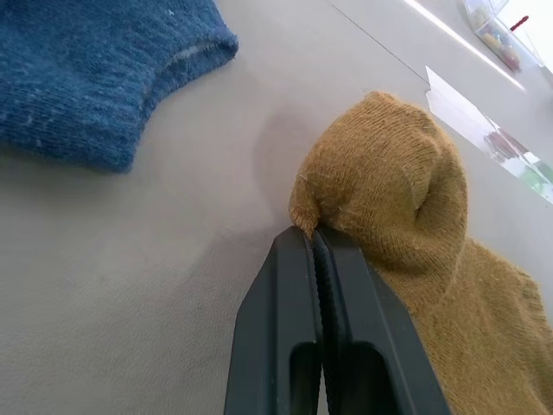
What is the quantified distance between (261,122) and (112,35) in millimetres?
56

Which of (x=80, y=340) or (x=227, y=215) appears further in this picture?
(x=227, y=215)

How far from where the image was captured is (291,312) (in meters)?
0.06

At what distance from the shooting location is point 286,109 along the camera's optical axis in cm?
14.1

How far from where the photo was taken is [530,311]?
147 mm

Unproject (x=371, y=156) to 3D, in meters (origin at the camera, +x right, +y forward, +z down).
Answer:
(0.025, 0.089, -0.014)

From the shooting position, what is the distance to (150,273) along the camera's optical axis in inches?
3.28

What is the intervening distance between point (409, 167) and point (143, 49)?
0.264 ft

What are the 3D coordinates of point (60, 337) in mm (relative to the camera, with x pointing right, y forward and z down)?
(-44, 68, 26)

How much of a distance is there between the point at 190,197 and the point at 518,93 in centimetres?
47.9

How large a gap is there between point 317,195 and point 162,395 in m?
0.06

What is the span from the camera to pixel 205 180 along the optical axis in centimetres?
10.5

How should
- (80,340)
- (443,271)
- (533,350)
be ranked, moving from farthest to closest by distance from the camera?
1. (533,350)
2. (443,271)
3. (80,340)

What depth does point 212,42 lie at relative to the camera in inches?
4.64

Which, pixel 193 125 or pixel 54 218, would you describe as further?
pixel 193 125

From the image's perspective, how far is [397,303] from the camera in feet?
0.22

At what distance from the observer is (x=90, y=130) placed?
0.261 ft

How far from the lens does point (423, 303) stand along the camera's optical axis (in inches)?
3.77

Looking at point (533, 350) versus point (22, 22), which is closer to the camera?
point (22, 22)

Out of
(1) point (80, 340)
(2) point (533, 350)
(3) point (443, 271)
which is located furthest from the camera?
(2) point (533, 350)

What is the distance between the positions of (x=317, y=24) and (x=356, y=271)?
0.18 meters

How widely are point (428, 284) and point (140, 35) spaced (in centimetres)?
10.8

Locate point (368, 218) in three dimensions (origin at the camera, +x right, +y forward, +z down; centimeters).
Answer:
(2.4, 9.0, 0.2)
